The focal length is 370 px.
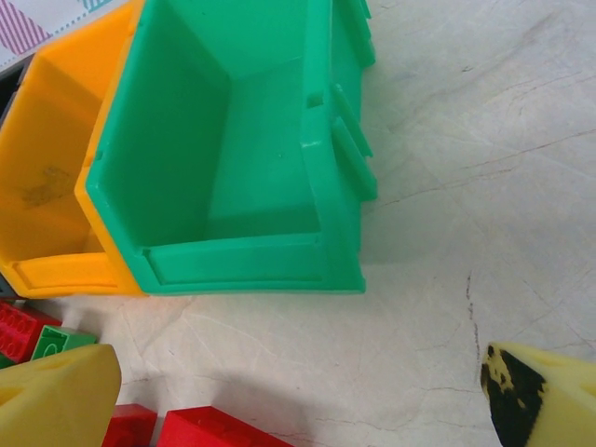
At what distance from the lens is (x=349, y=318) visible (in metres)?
0.176

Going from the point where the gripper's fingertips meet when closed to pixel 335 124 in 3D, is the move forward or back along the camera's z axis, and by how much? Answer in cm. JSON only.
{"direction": "forward", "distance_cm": 3.3}

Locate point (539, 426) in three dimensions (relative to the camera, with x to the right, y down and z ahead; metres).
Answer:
(0.049, 0.040, 0.072)

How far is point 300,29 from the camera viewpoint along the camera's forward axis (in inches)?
8.90

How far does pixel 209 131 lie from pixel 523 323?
8.09 inches

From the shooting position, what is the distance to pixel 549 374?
71 mm

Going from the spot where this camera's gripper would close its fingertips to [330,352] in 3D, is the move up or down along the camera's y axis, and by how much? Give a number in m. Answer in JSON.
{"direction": "down", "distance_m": 0.026}

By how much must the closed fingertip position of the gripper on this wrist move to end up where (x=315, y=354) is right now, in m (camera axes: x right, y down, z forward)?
(0.009, 0.028, 0.085)

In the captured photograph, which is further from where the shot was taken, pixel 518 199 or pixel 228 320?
pixel 228 320

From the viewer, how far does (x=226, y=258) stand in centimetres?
16.7

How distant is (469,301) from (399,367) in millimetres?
41

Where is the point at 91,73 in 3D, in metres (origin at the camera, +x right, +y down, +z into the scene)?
(-0.156, -0.117, 0.280)

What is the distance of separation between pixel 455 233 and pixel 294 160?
10.1 cm

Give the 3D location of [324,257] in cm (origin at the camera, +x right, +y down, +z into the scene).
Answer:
(1.2, 1.3, 14.5)

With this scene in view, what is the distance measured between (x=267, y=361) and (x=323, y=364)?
3.1 cm

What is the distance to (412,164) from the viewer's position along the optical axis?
189 mm

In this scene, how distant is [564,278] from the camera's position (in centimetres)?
14.2

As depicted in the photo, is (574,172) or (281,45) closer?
(574,172)

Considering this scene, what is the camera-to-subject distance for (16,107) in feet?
0.832

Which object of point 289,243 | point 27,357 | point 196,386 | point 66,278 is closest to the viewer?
point 289,243

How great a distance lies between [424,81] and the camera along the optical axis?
7.97 inches

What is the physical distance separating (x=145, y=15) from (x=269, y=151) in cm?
10.5

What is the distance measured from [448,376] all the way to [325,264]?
6.9 centimetres

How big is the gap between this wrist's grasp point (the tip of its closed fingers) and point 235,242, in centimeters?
8.1

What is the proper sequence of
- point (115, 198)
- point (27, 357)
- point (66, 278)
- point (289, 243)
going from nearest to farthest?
1. point (289, 243)
2. point (115, 198)
3. point (66, 278)
4. point (27, 357)

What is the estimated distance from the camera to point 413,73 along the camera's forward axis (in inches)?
8.16

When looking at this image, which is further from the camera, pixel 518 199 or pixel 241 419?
pixel 241 419
